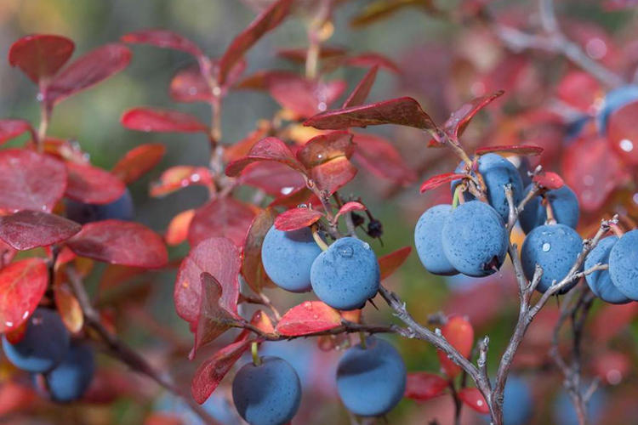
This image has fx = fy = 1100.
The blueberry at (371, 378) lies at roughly 15.0 centimetres from the camera.
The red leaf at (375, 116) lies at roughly 13.3 centimetres from the camera.
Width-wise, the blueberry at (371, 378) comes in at 1.0 centimetres.
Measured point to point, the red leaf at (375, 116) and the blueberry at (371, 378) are 3.8 centimetres apart.
